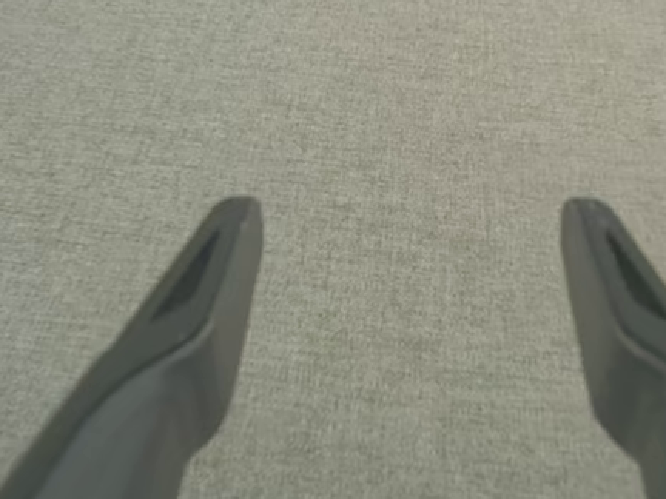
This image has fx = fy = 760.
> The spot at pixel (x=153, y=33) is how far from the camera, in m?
0.240
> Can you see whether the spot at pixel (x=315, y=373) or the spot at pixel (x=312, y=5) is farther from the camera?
spot at pixel (x=312, y=5)
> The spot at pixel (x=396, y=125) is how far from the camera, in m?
0.215
